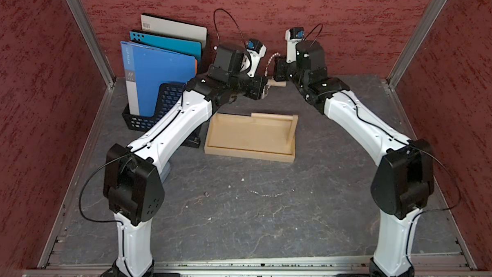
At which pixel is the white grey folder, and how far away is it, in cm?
(150, 23), 101.1 cm
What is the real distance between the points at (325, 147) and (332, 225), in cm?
26.6
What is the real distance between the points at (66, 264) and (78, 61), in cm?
63.9
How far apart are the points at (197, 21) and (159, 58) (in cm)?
23.4
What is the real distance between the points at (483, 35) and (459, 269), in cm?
65.3
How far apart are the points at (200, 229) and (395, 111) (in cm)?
85.7
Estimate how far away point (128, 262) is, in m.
0.61
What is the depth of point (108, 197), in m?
0.53
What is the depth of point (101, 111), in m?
1.20
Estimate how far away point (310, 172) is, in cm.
96.7
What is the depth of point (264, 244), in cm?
82.9
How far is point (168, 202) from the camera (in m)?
0.90
